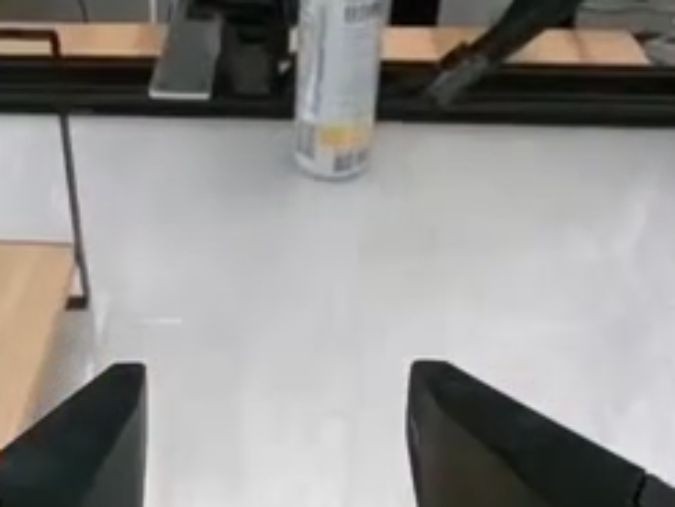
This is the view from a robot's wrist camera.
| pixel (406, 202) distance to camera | 62.6 centimetres |
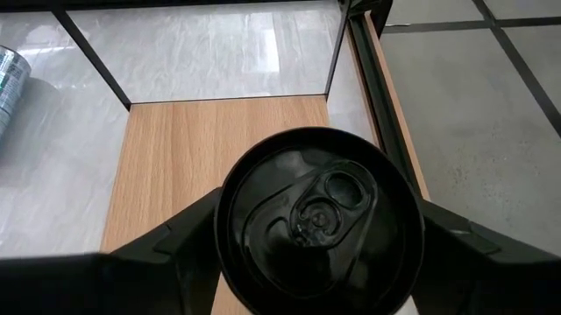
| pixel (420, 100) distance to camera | 133.8 centimetres |
